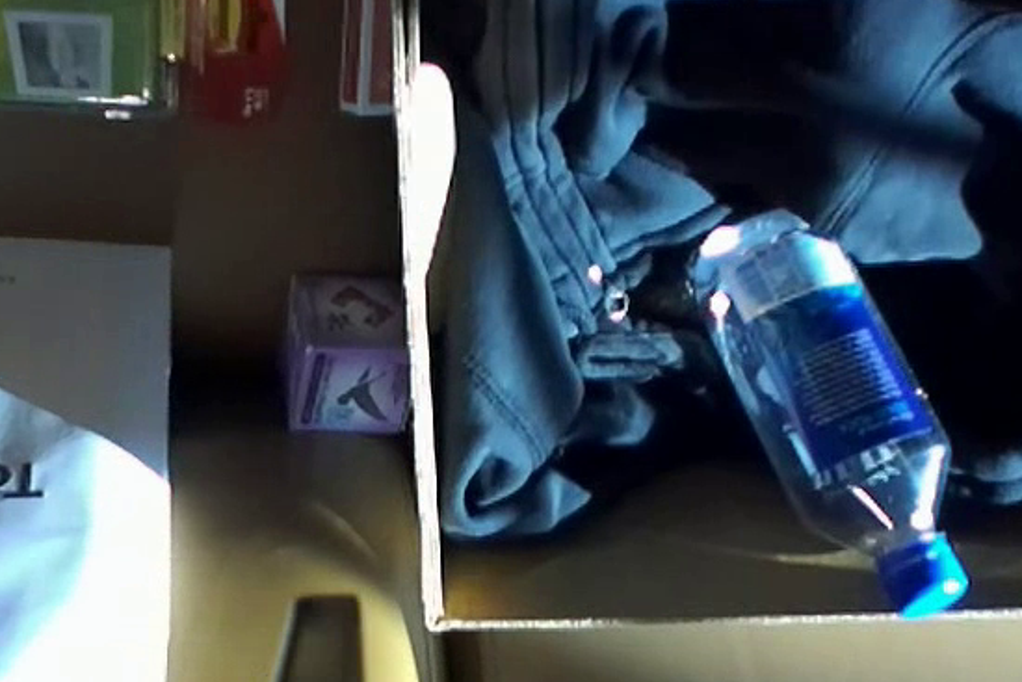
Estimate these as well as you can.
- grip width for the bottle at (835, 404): 66 millimeters
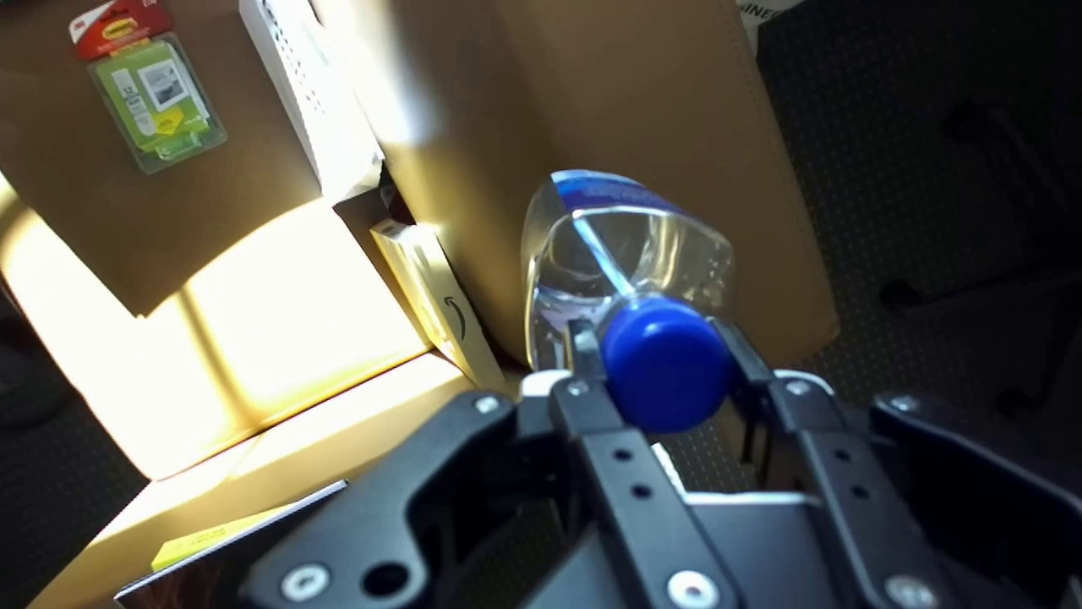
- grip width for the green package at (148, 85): 93 millimeters
